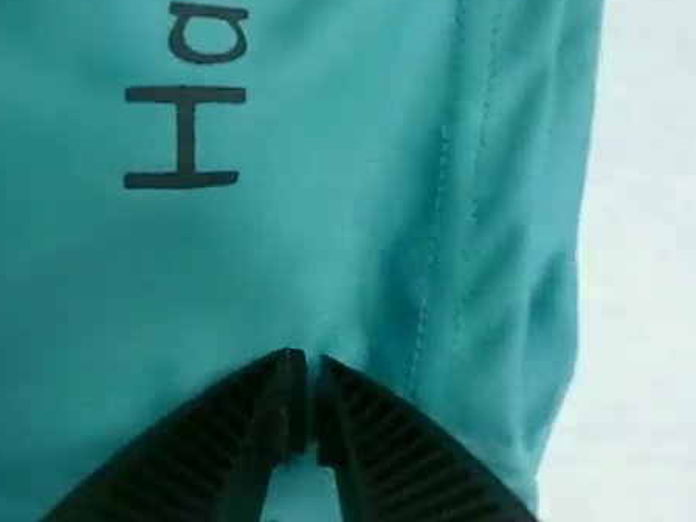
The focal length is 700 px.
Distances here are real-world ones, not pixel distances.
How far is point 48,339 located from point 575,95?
11.0 cm

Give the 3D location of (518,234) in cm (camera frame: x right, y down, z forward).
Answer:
(3.4, -0.5, 13.9)

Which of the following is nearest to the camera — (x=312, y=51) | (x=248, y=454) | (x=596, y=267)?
(x=248, y=454)

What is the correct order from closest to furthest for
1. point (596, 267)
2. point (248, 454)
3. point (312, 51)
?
point (248, 454) → point (312, 51) → point (596, 267)

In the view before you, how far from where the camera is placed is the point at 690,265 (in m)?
0.16

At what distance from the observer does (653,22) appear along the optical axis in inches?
5.73

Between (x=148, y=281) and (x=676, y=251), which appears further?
(x=676, y=251)

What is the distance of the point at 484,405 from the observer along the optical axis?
0.460 feet

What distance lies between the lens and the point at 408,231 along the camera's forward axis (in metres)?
0.14

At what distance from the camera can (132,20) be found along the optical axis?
118mm

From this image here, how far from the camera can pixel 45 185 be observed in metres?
0.12

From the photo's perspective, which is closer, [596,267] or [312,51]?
[312,51]

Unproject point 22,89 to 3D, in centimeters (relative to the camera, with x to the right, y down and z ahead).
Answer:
(-5.3, -2.8, 11.5)

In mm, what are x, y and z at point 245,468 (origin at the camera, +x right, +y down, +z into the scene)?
(-15, 31, 103)

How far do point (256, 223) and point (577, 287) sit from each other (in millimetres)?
71

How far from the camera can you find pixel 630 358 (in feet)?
0.52

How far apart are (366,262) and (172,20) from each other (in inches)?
2.21

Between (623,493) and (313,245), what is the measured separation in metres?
0.10

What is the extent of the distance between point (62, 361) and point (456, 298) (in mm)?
74

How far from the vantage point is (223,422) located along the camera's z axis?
0.11 meters

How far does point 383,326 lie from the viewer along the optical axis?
140 mm

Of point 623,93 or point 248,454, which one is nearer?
point 248,454

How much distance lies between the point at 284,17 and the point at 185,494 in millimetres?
82
